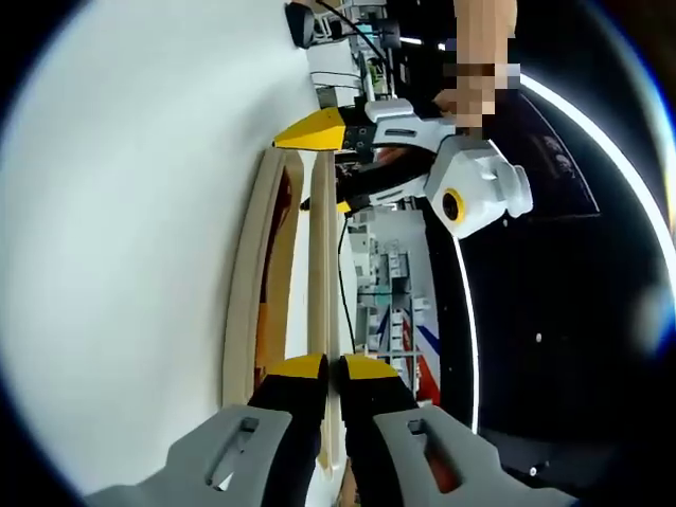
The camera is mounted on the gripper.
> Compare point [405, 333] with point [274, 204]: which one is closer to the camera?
point [274, 204]
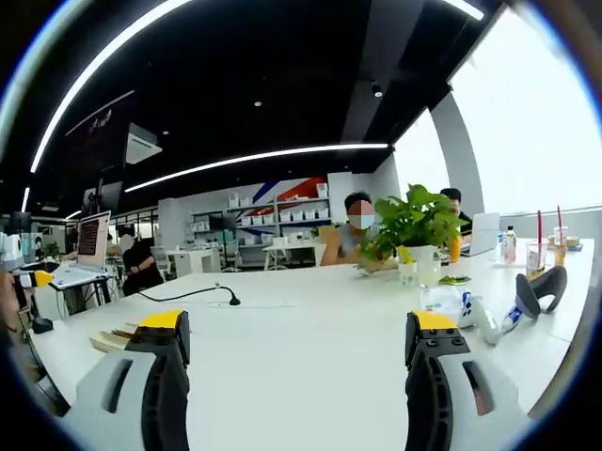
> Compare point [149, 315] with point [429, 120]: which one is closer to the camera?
point [149, 315]
